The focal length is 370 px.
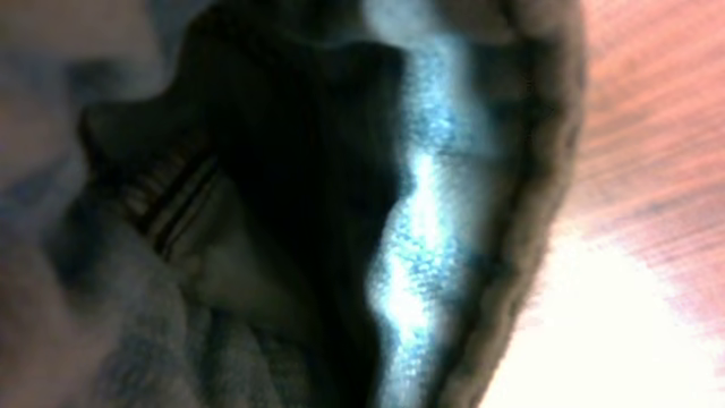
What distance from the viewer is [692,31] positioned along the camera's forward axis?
136 millimetres

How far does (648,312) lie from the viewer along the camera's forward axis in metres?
0.175

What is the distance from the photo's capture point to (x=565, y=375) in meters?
0.200

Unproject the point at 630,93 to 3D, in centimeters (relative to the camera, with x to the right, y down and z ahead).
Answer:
(11.1, -4.5, 14.9)

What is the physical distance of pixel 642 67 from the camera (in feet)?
0.474

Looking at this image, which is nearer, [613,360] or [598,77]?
[598,77]

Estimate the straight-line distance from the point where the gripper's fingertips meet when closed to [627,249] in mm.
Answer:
145

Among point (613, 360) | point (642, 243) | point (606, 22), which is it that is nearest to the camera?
point (606, 22)

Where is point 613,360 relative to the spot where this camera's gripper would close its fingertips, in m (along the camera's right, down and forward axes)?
(0.132, 0.047, 0.094)

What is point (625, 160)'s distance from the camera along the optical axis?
0.157 m

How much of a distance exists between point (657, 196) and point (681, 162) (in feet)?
0.053

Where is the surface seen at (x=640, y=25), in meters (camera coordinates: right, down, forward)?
(0.109, -0.068, 0.140)

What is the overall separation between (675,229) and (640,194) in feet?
0.071

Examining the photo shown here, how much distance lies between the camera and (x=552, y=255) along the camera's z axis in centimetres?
18.1

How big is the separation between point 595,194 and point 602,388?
0.110m

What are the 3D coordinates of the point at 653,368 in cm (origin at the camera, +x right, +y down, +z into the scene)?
(14.8, 8.4, 18.3)

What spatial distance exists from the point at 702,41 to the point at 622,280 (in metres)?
0.104

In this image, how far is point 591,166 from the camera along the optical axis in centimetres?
16.2

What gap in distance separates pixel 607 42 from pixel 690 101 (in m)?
0.039

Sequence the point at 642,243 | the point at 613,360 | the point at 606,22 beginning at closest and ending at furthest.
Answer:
the point at 606,22, the point at 642,243, the point at 613,360

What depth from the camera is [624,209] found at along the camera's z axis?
163mm

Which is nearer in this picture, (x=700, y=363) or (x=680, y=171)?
(x=680, y=171)

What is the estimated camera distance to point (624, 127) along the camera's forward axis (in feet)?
0.503

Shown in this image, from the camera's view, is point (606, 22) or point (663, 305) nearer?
point (606, 22)

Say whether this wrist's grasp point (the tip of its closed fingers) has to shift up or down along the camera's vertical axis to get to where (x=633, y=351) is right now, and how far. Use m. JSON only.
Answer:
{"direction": "down", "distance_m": 0.040}
